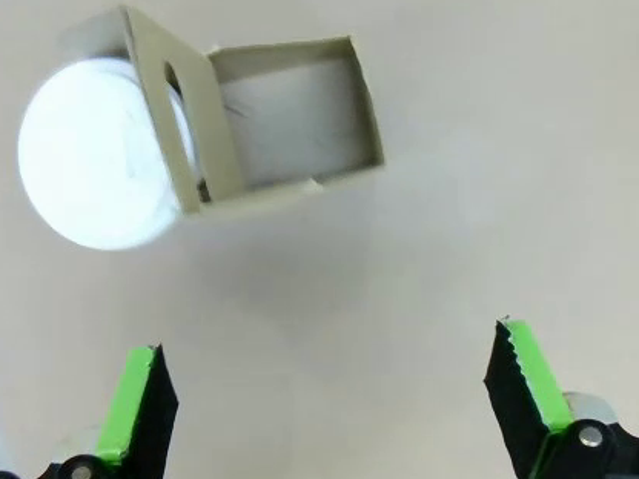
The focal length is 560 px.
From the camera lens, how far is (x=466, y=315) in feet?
1.381

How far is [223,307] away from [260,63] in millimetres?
188

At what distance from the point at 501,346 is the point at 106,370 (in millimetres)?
388

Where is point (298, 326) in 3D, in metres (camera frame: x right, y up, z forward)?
(-0.016, -0.067, 0.426)

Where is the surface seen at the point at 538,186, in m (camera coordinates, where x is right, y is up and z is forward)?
(0.169, 0.039, 0.407)

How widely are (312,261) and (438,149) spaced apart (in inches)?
4.98

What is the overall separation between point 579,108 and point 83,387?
18.50 inches

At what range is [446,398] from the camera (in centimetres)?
43.0

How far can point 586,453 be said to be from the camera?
87 mm

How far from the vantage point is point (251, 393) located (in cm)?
43.5

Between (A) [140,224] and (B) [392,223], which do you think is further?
(B) [392,223]

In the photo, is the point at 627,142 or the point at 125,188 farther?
the point at 627,142

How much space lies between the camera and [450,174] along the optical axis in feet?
1.340

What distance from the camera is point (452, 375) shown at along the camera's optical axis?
1.402 feet

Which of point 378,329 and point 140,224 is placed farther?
point 378,329

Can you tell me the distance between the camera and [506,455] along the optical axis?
0.435m

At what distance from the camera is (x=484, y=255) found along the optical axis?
16.33 inches
